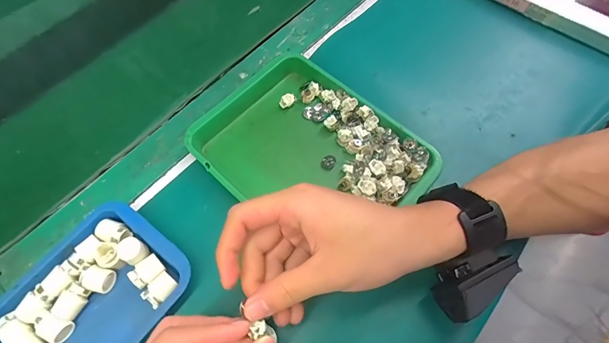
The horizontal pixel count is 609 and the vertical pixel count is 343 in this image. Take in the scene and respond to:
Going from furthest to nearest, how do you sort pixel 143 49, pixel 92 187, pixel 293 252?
pixel 143 49, pixel 92 187, pixel 293 252

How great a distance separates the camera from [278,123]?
1.262 feet

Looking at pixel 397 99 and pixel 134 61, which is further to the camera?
pixel 134 61

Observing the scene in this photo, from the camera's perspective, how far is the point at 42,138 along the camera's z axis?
39.1cm

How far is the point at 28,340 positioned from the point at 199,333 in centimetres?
17.2

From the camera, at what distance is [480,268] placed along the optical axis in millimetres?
265

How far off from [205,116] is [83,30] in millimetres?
240

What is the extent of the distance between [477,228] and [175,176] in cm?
28.2

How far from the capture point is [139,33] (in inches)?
17.62

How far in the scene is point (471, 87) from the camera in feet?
1.30

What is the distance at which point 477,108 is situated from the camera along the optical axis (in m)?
0.39

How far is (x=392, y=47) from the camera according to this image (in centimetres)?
42.0

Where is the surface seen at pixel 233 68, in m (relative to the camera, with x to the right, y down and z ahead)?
(-0.086, -0.123, 0.424)

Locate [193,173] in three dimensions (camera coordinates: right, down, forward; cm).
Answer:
(-11.6, 0.2, 36.8)

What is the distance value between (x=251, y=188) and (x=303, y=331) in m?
0.14

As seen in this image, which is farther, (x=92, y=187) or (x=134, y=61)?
(x=134, y=61)

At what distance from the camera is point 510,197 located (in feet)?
0.97

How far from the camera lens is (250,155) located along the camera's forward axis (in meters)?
0.37

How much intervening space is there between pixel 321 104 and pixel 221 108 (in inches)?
4.24

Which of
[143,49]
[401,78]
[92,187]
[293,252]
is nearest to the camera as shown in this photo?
[293,252]

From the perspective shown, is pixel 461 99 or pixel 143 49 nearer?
pixel 461 99

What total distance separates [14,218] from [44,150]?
7.7cm

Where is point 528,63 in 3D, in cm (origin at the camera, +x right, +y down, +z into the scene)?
(25.2, -12.1, 40.4)
